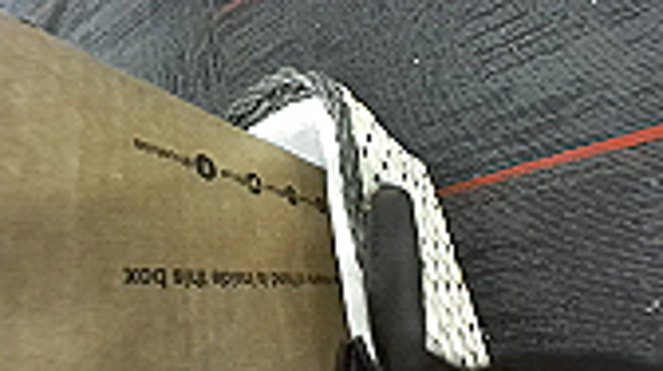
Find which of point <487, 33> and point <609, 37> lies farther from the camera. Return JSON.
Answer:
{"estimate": "point <487, 33>"}
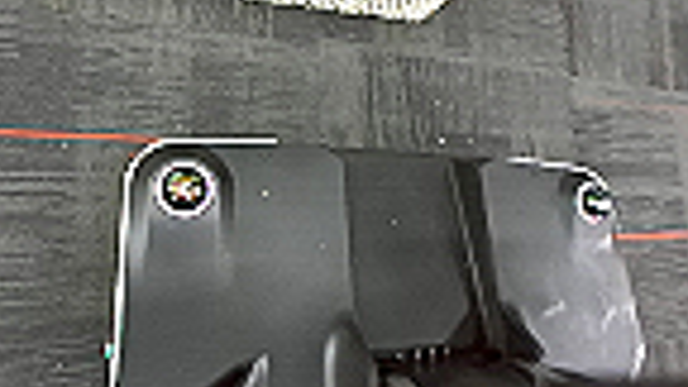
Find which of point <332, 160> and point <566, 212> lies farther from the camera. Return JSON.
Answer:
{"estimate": "point <566, 212>"}
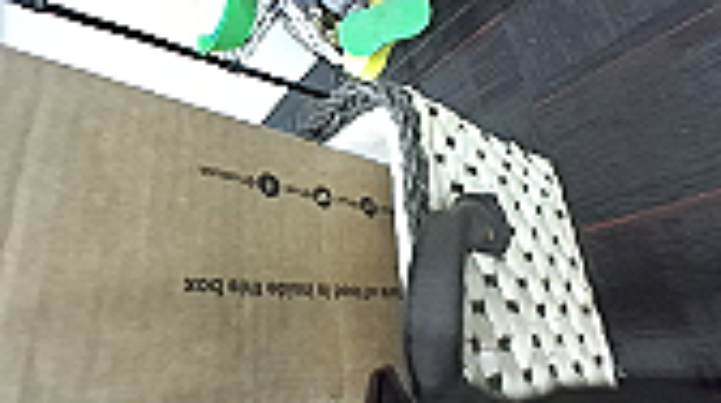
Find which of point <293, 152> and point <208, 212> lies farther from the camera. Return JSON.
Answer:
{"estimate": "point <293, 152>"}
